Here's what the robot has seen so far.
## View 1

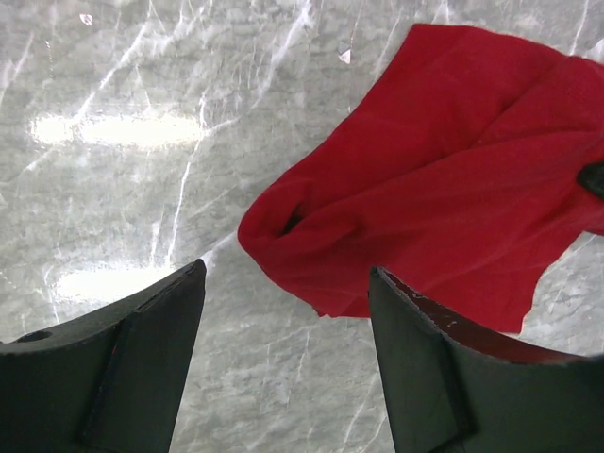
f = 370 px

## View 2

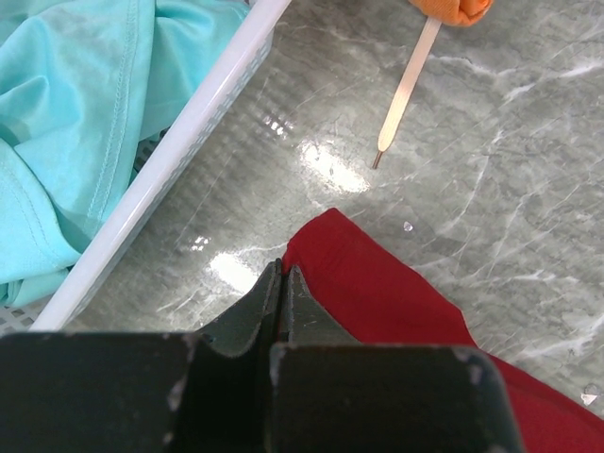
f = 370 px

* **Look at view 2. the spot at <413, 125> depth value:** 26.5 cm
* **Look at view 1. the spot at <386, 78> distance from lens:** 28.1 cm
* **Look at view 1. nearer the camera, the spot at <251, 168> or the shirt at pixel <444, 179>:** the shirt at pixel <444, 179>
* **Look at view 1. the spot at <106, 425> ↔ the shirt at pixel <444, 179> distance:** 22.1 cm
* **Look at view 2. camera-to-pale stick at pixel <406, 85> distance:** 26.4 cm
